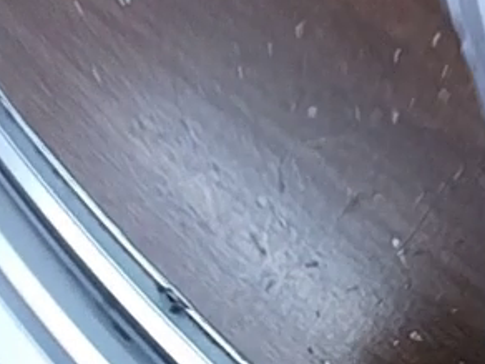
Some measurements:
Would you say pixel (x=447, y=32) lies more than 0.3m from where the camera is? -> no
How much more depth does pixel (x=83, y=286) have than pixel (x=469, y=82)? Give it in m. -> 0.045
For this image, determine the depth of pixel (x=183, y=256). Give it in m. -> 0.149
